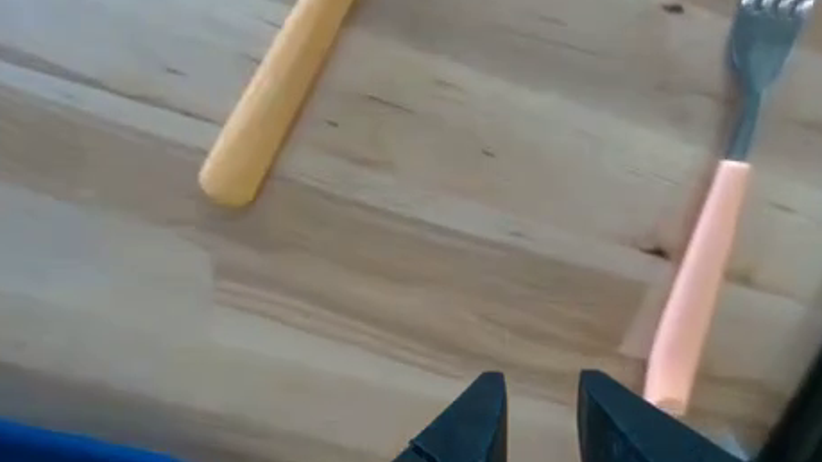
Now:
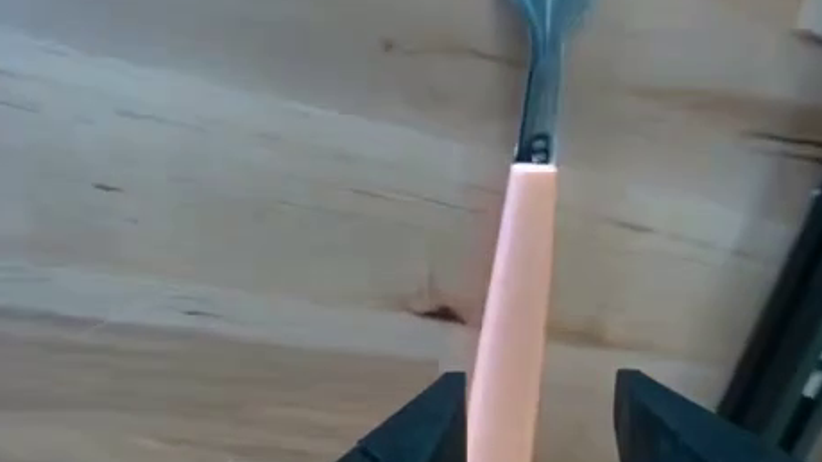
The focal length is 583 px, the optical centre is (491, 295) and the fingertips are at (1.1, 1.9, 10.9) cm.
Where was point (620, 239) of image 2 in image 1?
[776, 215]
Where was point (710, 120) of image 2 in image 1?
out of view
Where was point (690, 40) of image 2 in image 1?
out of view
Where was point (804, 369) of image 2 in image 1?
out of view
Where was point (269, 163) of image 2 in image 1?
[579, 148]
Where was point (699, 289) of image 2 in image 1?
out of view
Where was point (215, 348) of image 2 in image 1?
[521, 258]
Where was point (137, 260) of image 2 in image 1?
[492, 198]
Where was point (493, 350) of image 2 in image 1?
[685, 286]
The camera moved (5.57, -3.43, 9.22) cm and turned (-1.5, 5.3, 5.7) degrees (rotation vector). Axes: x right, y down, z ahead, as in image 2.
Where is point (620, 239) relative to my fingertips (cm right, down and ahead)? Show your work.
Match in image 1: (776, 215)
Lens distortion: small
Without the rotation = (776, 215) rotated by (1.5, -5.3, -5.7) degrees = (703, 178)
Parallax in x = 703 − 620 = 83 px
Pixels from centre = 703 − 491 = 212 px
Depth = (focal length × move right − pixels from centre × move ahead) / parallax = (583 × 5.57 − 212 × 9.22) / 83 = (3247.31 − 1954.64) / 83 = 1292.67 / 83 = 15.6 cm
Right of the camera = (x − centre x) × depth / focal length = (620 − 491) × 15.6 / 583 = 3.5 cm
Down from the camera = (y − centre y) × depth / focal length = (239 − 295) × 15.6 / 583 = -1.5 cm
From the fingertips = (right, down, depth) − fingertips = (3.5, -1.5, 15.6) − (1.1, 1.9, 10.9) = (2.4, -3.4, 4.7) cm
Between the fingers? no
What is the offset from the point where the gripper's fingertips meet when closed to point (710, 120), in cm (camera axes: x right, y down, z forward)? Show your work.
Match in image 1: out of view, so can't triangulate
Depth by eye ≈ 14.0 cm
Right of the camera = (x − centre x) × depth / focal length = (710 − 491) × 14.0 / 583 = 5.3 cm
Down from the camera = (y − centre y) × depth / focal length = (120 − 295) × 14.0 / 583 = -4.2 cm
From the fingertips = (right, down, depth) − fingertips = (5.3, -4.2, 14.0) − (1.1, 1.9, 10.9) = (4.2, -6.1, 3.1) cm
Between the fingers? no
